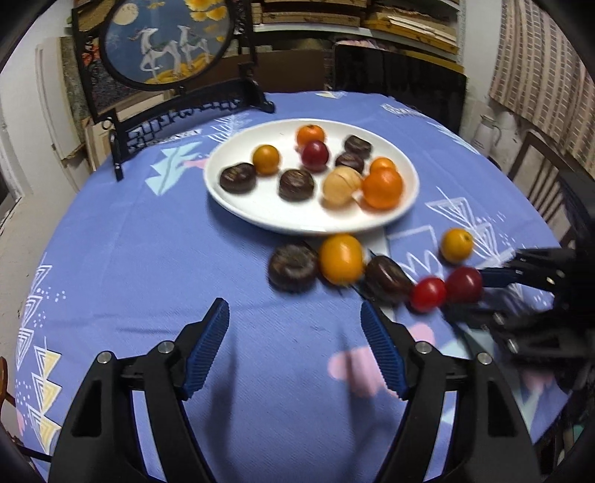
So if the white plate at (261, 207) were to go to where the bright red fruit at (315, 153) is, what's that move in the camera's left/right, up/down and forward/back? Use m. Count left and up and forward as positive.
Answer: (-0.059, 0.069, 0.022)
When the bright red fruit at (315, 153) is the comparison point, does the orange fruit at (339, 255) sit closer to the camera or farther from it?
Answer: closer
left or right: which way does the small red tomato at (428, 294) go to reach the bright red fruit at (315, 153)?
Answer: left
Hey, in this wrist-cam shot, is the bright red fruit at (315, 153) down or up from the small red tomato at (428, 294)?
Answer: up
Does the small red tomato at (428, 294) have to move farther from or closer to the camera to get to the bright red fruit at (315, 153)?
Answer: farther
Is the width of the orange fruit at (339, 255) greater than 0.05m?
Answer: No.
Quick one: in the image, is the orange fruit at (339, 255) down or up from the bright red fruit at (315, 153)?
Answer: down
